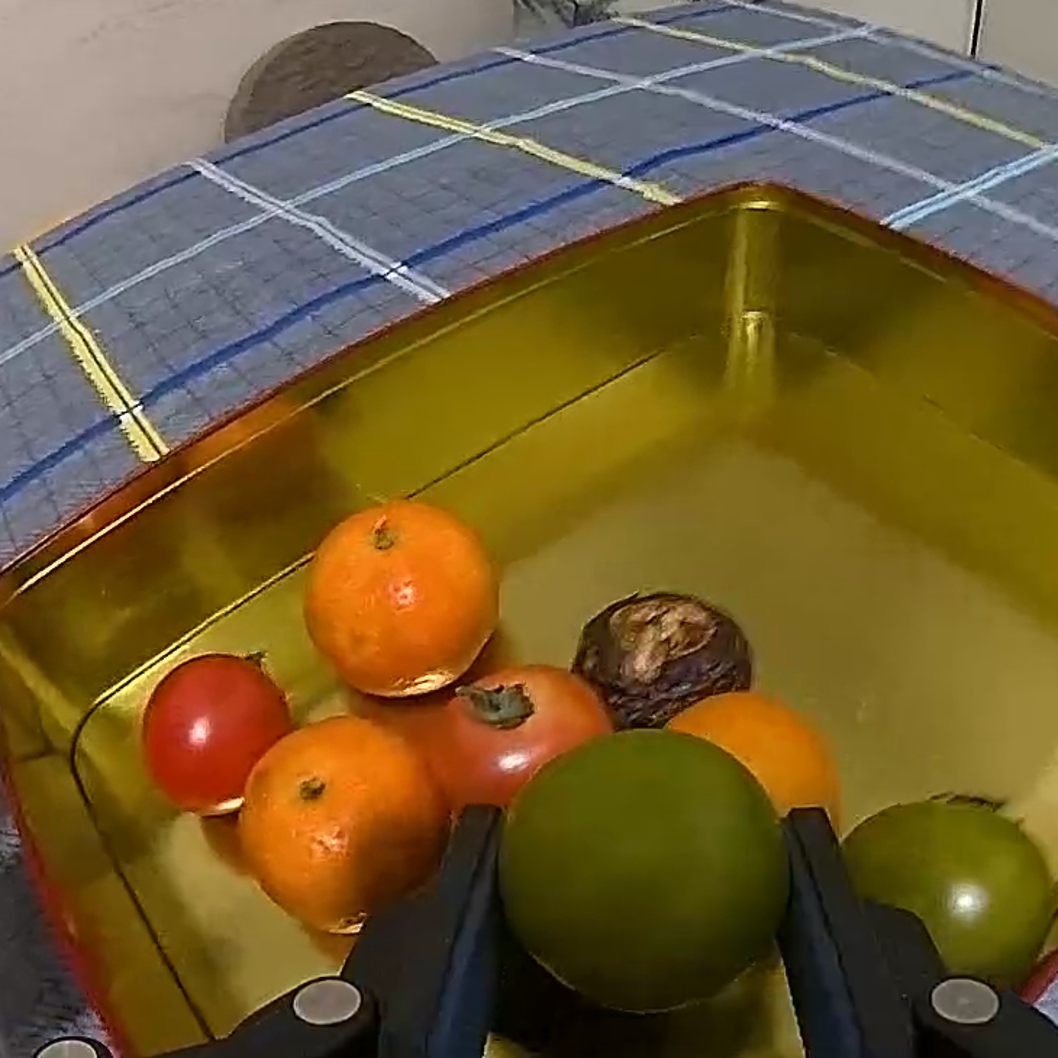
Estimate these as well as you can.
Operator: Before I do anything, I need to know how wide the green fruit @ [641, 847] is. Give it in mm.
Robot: Looks like 35 millimeters.
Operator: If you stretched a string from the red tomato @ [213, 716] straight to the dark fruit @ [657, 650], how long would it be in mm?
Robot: Around 84 millimeters, point to point.
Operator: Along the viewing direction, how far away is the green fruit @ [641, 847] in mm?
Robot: 99 millimeters.
